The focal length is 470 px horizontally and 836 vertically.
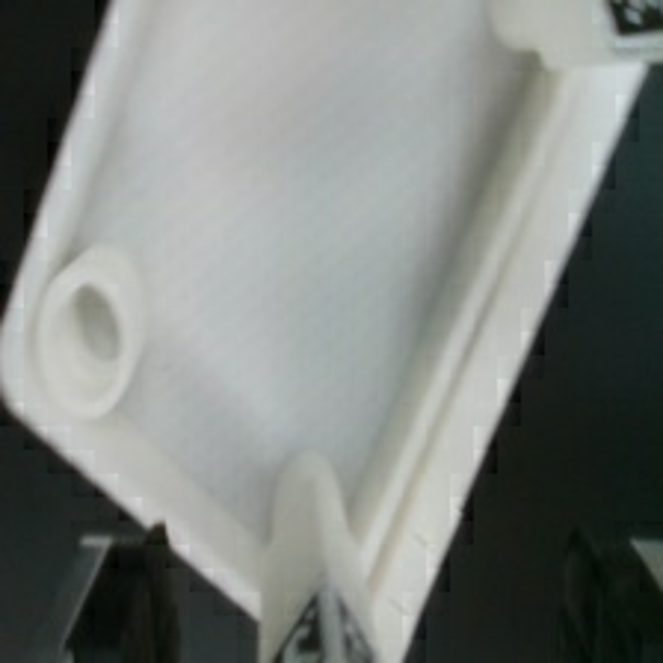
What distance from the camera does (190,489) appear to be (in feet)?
0.682

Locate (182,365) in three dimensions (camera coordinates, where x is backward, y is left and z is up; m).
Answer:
(-0.206, 0.068, -0.010)

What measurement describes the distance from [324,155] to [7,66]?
0.125 metres

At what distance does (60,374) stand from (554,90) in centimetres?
20.8

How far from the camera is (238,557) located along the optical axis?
20.2 cm

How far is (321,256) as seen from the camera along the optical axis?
0.683ft

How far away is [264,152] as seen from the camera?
0.650ft

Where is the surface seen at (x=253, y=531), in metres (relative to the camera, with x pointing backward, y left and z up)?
(-0.222, 0.039, -0.055)

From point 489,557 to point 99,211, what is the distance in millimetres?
209

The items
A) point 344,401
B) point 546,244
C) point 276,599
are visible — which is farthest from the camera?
point 344,401

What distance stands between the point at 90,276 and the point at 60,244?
0.60 inches

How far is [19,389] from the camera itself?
0.600 ft

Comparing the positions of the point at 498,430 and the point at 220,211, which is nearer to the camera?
the point at 220,211

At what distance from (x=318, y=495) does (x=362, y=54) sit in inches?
4.18

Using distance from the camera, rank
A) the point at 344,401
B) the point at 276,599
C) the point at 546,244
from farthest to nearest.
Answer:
the point at 344,401
the point at 546,244
the point at 276,599

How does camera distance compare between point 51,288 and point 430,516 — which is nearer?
point 51,288

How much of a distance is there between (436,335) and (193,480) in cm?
11.6

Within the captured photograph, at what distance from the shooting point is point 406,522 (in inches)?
8.09

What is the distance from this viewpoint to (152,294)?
0.200 meters

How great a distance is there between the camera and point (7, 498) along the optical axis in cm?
20.5

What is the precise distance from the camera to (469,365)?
0.199 meters

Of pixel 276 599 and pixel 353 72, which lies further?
pixel 353 72

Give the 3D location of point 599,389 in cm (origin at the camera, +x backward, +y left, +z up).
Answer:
(-24.1, -13.5, -1.8)
